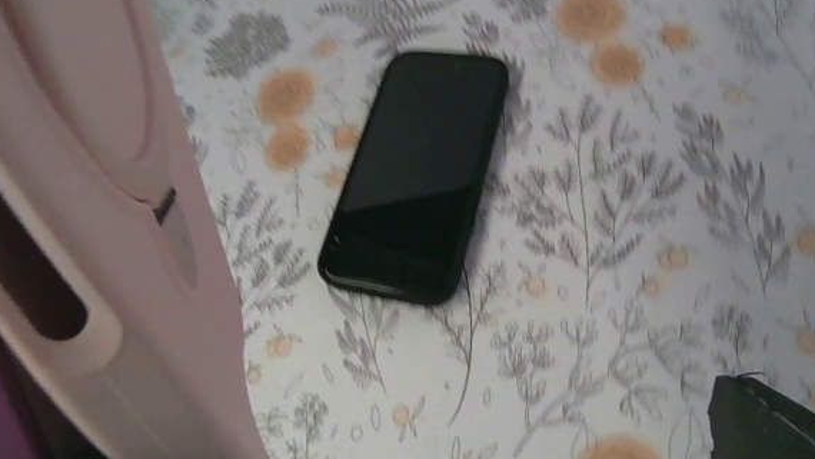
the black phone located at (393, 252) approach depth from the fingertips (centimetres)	20.2
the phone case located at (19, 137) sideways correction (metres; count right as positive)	-0.045
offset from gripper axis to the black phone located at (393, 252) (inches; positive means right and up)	[-1.6, -3.5]
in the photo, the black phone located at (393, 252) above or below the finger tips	above
